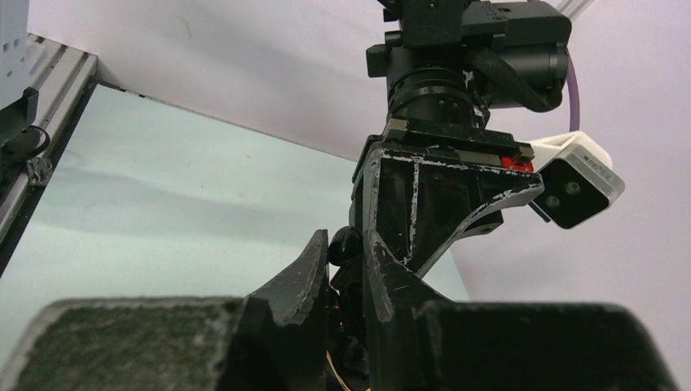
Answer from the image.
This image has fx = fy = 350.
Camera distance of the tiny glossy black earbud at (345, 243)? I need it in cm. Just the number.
14
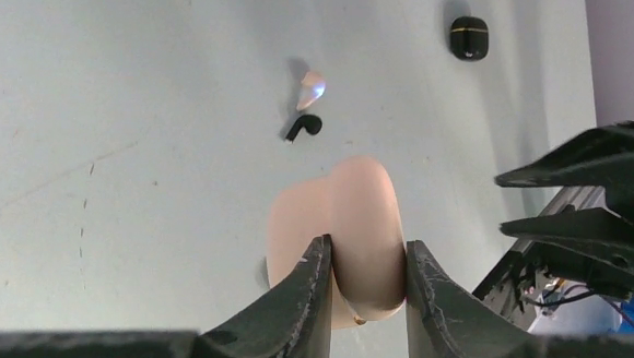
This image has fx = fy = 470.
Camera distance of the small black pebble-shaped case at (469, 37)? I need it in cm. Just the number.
46
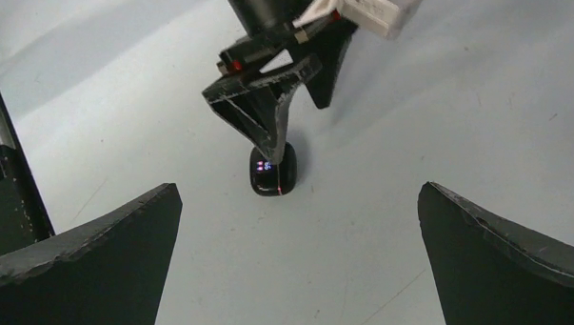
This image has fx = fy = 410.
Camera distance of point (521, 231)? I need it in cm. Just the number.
10
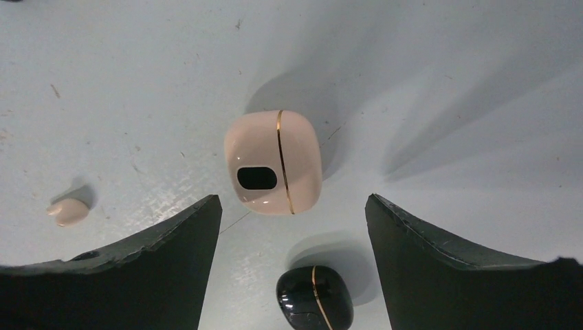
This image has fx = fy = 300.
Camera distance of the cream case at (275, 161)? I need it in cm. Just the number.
13
